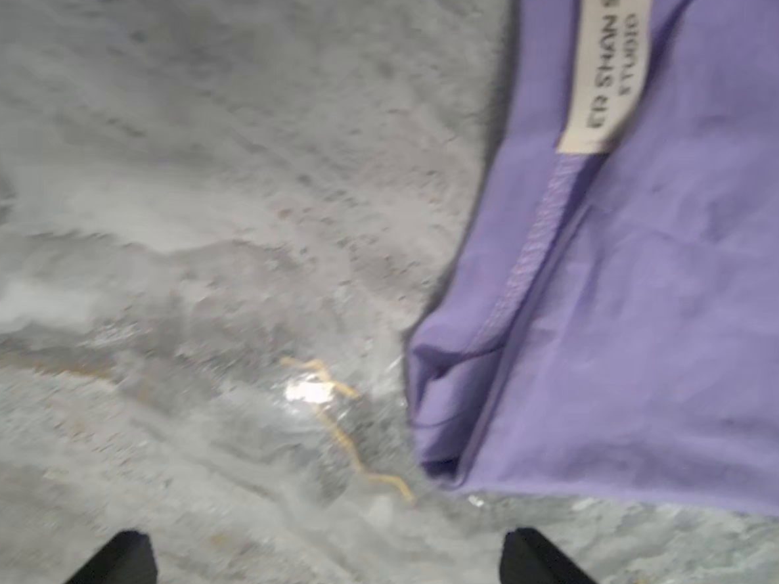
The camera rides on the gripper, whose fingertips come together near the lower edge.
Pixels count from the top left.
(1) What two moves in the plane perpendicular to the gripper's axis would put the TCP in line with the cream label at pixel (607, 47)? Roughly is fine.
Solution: Shift 7 cm to the right and 9 cm up.
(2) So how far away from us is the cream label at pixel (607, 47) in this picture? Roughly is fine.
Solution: Somewhere near 10 cm.
